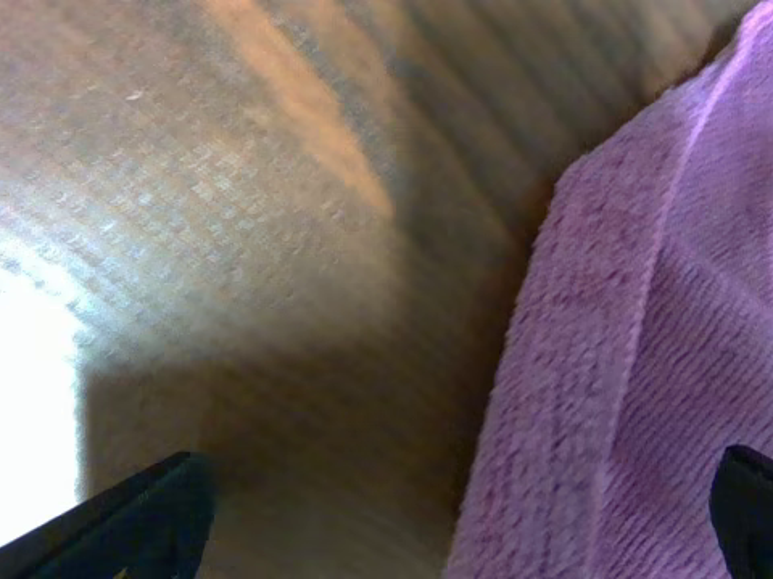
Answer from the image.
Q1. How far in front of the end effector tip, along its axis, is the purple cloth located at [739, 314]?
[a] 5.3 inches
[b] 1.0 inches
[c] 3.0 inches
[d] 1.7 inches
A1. [d] 1.7 inches

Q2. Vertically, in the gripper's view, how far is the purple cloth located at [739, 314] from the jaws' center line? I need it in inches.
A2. Up 0.4 inches

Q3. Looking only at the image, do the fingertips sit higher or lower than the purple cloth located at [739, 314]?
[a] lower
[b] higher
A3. [a] lower

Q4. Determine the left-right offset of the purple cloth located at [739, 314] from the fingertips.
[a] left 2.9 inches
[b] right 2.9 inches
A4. [b] right 2.9 inches

